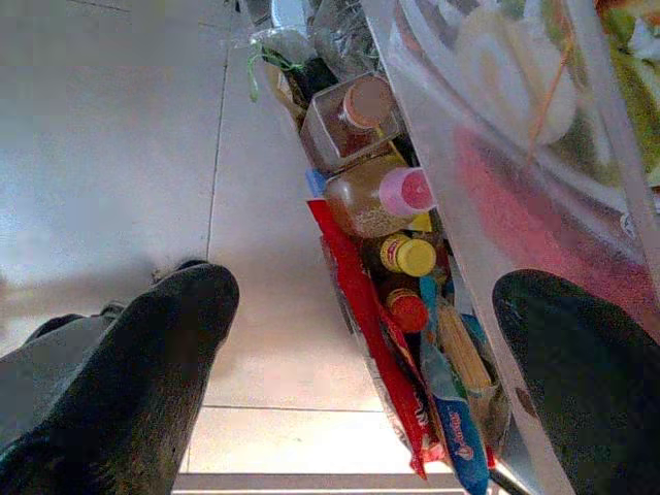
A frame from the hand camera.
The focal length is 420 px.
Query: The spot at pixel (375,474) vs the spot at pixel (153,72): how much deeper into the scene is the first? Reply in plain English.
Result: My estimate is 18.1 cm.
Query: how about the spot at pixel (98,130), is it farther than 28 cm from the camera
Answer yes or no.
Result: yes
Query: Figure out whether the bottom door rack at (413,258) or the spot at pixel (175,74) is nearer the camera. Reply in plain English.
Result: The bottom door rack at (413,258) is nearer the lens.
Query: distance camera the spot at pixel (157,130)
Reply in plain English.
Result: Estimated at 59.7 cm.
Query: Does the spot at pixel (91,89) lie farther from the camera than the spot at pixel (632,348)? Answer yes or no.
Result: yes
